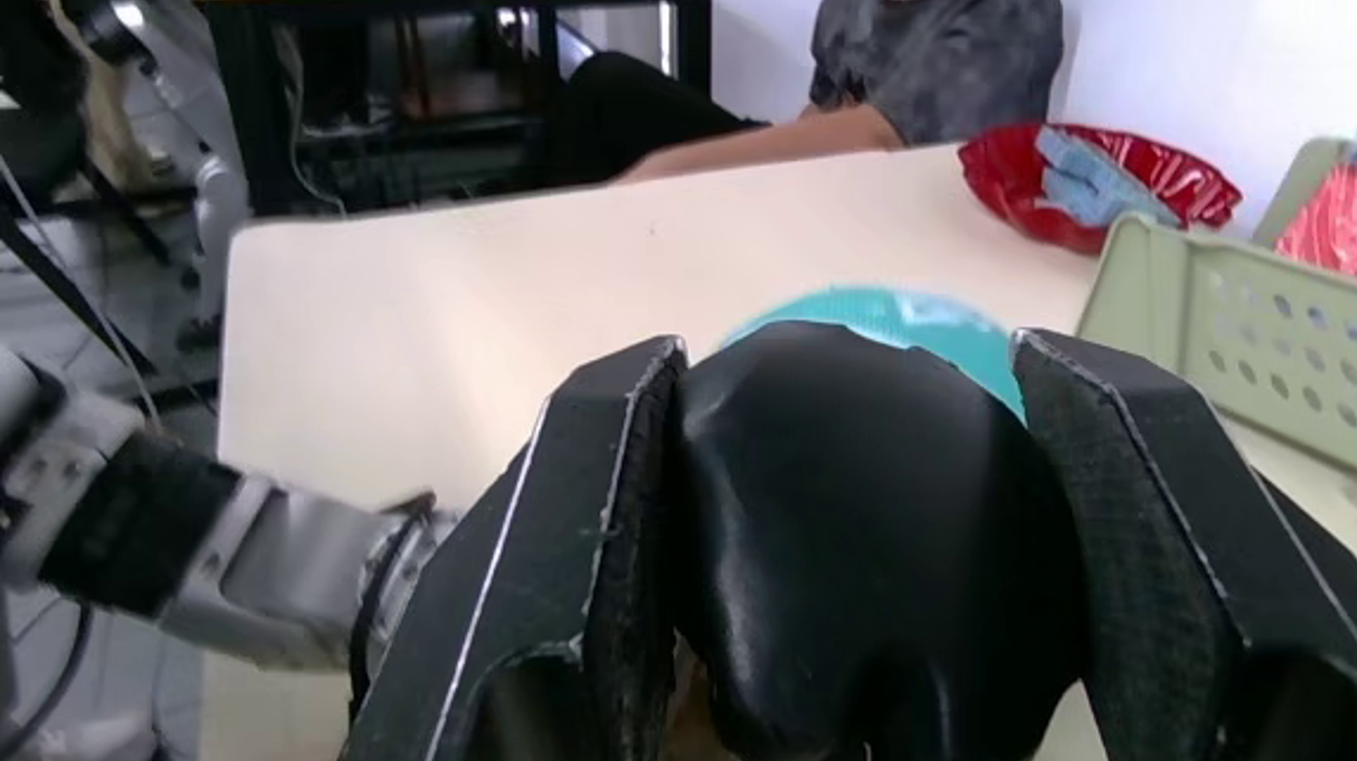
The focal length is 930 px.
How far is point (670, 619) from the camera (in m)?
0.077
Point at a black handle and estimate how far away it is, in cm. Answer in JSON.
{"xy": [869, 553], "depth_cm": 7.1}
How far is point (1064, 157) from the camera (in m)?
0.827
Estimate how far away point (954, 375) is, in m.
0.089
